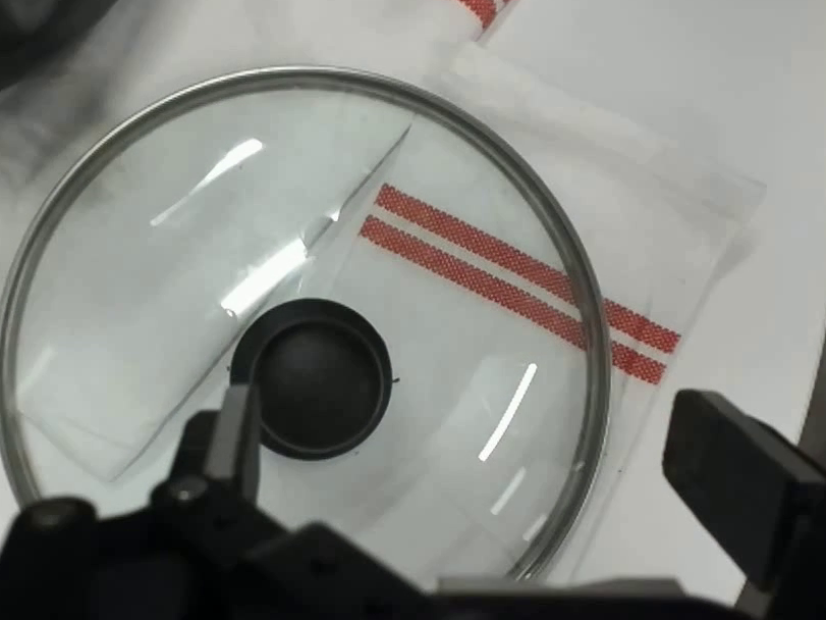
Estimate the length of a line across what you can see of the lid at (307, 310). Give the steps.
Real span ≈ 24.7 cm
Edges: (18, 253), (608, 371)
Span in the image = √((608 - 18)² + (371 - 253)²) = 602 px
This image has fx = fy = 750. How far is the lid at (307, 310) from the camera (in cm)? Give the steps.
Distance from the camera = focal length × real span / span in the image = 750 × 24.7 / 602 = 30.8 cm
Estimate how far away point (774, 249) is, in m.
0.323
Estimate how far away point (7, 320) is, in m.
0.299
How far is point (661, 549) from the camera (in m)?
0.323
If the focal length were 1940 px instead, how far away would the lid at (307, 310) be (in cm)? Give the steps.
Distance from the camera = focal length × real span / span in the image = 1940 × 24.7 / 602 = 79.6 cm
